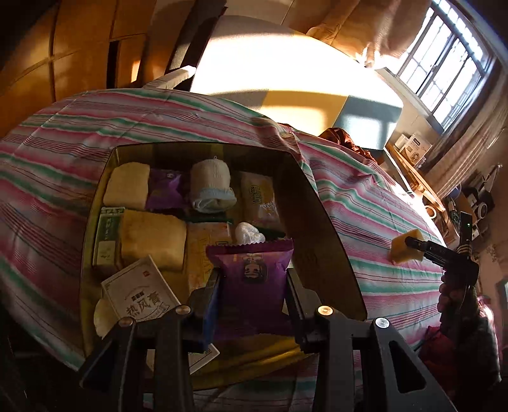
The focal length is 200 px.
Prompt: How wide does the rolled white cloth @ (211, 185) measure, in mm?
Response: Around 53 millimetres

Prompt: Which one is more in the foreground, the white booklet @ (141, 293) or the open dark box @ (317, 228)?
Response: The white booklet

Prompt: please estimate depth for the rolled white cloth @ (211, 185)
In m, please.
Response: Around 0.228 metres

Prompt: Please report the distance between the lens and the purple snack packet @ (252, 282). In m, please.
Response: Around 0.106 metres

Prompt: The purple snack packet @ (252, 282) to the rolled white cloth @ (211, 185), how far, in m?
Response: Around 0.152 metres

